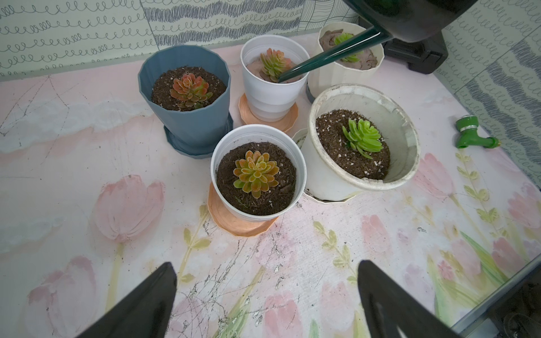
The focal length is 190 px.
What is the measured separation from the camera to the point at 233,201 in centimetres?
26.3

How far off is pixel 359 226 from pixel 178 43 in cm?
59.3

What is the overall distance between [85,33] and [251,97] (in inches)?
15.57

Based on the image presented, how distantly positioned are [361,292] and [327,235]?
27.1cm

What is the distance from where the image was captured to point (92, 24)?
0.401 m

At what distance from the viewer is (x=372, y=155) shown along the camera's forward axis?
30.0cm

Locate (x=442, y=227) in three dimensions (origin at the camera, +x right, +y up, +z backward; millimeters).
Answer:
(357, -119, -385)

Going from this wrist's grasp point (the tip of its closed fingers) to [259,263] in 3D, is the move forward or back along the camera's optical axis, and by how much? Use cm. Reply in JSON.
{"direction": "forward", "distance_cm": 22.2}

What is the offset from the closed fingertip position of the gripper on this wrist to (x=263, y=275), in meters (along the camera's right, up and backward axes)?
(-0.006, -0.120, -0.216)

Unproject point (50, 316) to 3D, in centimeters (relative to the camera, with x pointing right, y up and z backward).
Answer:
(-29.8, -19.6, -26.0)

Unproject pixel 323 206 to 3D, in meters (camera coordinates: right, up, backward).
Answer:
(0.110, -0.077, -0.371)

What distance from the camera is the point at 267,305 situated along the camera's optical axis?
0.971 ft

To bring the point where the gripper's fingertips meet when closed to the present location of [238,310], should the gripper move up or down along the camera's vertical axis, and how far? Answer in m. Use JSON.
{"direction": "down", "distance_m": 0.158}

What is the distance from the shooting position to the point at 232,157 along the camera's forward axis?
29.4 centimetres

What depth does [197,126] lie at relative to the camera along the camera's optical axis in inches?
11.76

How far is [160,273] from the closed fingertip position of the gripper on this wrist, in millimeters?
49

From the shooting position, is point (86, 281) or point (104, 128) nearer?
point (86, 281)

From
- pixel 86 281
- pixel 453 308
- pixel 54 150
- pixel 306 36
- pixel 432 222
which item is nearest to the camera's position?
pixel 86 281

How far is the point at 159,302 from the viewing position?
82 mm

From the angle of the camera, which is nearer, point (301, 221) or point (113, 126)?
point (301, 221)

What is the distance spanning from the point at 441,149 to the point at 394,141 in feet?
0.888

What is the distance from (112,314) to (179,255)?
27.5 cm

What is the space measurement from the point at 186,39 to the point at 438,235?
2.341 ft

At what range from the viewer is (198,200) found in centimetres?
34.6

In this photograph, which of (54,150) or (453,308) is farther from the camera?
(54,150)

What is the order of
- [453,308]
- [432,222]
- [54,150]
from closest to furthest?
[453,308] → [54,150] → [432,222]

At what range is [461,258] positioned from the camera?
36.4cm
